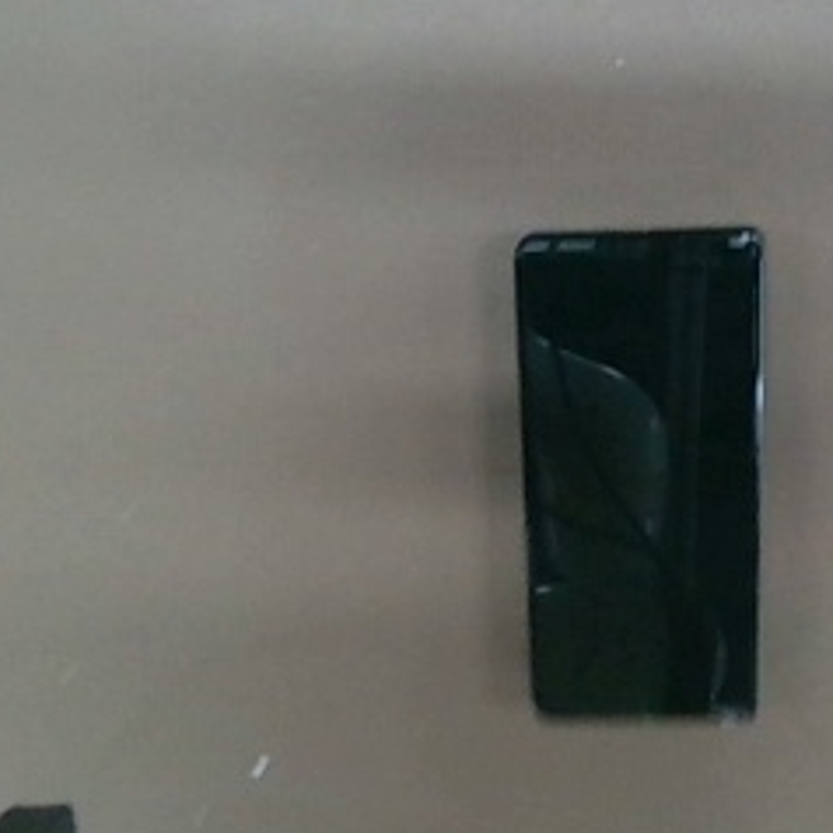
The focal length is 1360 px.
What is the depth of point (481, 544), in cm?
42.2
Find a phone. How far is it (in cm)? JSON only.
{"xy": [635, 323], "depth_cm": 38.6}
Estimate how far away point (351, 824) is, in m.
0.451
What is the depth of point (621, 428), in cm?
39.5
